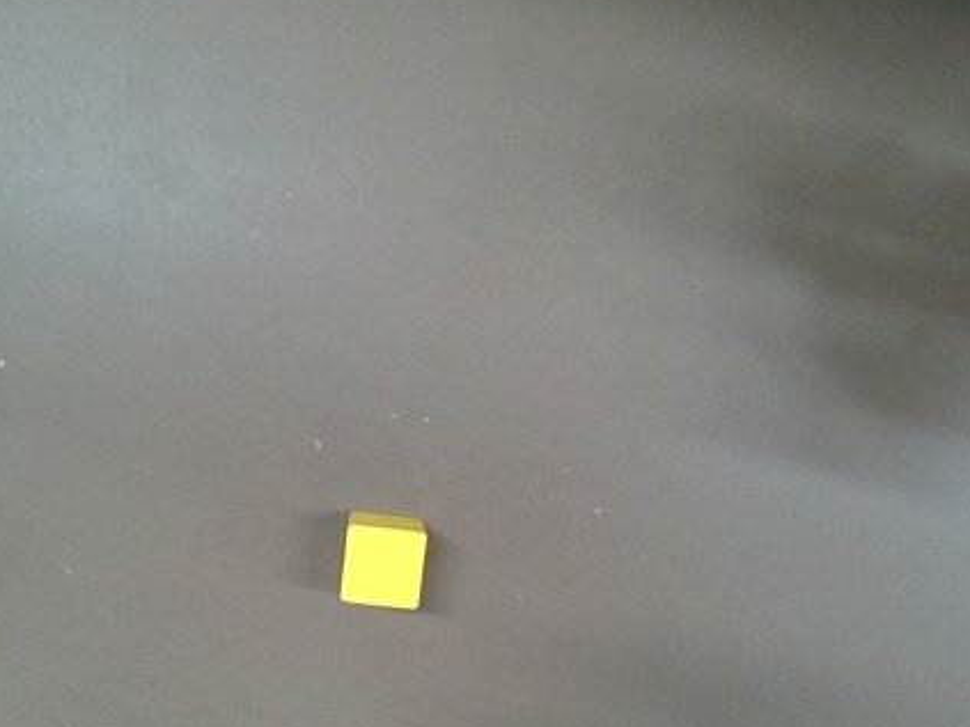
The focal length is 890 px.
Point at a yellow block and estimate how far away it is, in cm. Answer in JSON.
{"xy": [384, 560], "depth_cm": 55.8}
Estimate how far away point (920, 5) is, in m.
0.560
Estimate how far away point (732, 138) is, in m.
0.571
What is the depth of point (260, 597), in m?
0.610
